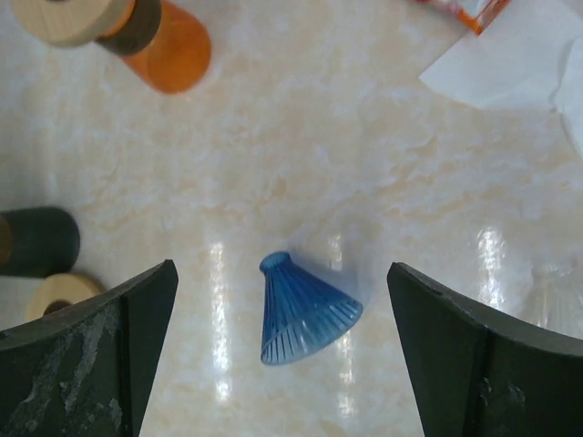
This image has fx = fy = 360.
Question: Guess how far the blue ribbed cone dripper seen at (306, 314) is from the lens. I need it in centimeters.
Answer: about 29.1 centimeters

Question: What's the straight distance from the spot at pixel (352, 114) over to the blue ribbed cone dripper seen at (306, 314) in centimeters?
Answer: about 18.9 centimeters

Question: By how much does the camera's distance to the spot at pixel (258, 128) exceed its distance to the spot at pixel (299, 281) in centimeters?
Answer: about 6.4 centimeters

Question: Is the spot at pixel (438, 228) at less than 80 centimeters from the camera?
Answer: yes

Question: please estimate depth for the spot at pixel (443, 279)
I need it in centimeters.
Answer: about 31.0 centimeters

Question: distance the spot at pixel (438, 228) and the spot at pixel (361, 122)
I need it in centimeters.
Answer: about 12.0 centimeters

